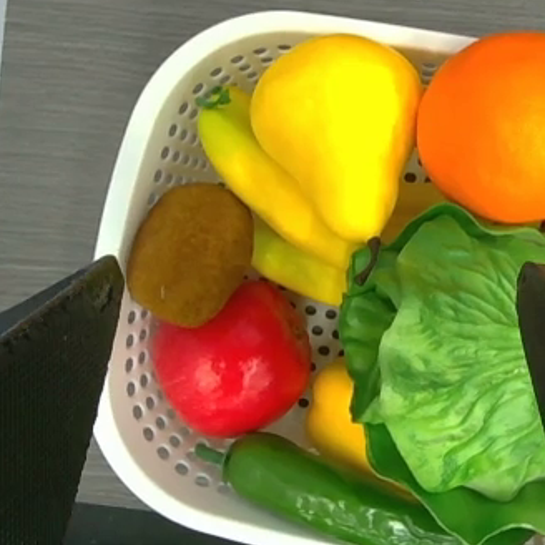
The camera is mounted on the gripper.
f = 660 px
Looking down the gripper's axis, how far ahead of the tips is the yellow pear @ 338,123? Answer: 101 mm
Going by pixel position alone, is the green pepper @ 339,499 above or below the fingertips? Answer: Below
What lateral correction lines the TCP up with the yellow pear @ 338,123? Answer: Right by 3 mm
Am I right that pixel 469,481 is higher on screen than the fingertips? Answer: No
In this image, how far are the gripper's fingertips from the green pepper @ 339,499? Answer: 182 mm
